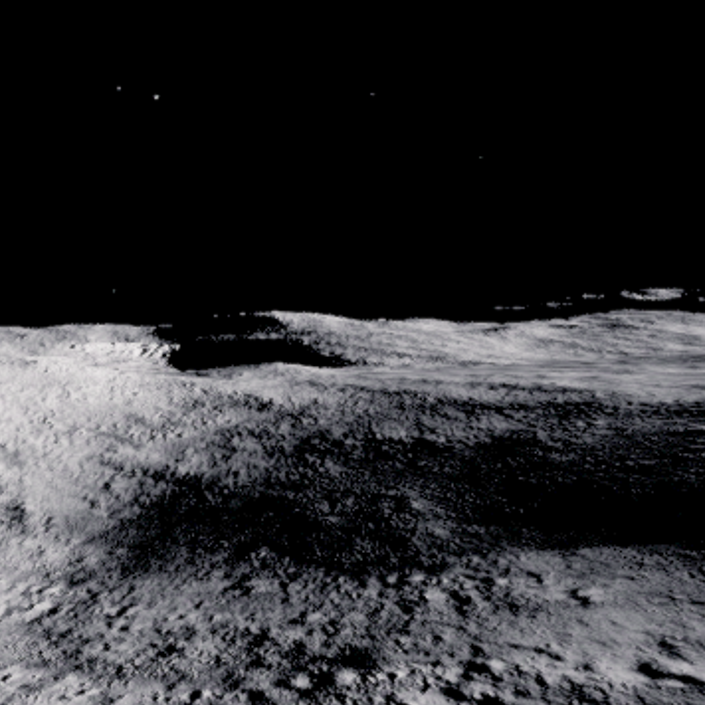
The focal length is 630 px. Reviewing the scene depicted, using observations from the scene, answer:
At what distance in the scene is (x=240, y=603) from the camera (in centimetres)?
3139

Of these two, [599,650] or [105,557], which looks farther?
[105,557]

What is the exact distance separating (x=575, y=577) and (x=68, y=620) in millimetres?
24653

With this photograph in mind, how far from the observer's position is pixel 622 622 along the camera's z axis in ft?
68.2

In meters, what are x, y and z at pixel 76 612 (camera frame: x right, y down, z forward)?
(-14.67, 13.90, 33.32)

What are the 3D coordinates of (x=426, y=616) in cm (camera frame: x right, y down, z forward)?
(293, 1055, 2510)

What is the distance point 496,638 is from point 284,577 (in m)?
16.7

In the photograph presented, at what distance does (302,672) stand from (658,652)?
10.7 m

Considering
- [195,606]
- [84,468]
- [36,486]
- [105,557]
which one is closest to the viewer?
[195,606]

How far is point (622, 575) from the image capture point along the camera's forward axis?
26.7 m

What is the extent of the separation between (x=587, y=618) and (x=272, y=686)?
1085 centimetres

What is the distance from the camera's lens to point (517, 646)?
20.1 metres

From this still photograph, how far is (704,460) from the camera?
42363 millimetres

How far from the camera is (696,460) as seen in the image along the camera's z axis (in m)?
42.8

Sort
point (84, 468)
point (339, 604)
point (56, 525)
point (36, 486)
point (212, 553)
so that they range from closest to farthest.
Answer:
1. point (339, 604)
2. point (212, 553)
3. point (56, 525)
4. point (36, 486)
5. point (84, 468)

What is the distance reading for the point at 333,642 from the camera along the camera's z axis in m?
23.5

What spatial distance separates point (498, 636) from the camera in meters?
21.4

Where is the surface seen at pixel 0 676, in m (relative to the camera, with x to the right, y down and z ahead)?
(-12.85, 11.89, 22.90)

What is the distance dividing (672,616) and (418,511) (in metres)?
24.4

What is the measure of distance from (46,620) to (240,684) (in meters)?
17.5

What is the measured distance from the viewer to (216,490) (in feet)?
190

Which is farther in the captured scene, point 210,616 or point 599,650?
point 210,616

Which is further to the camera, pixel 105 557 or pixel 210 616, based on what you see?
pixel 105 557
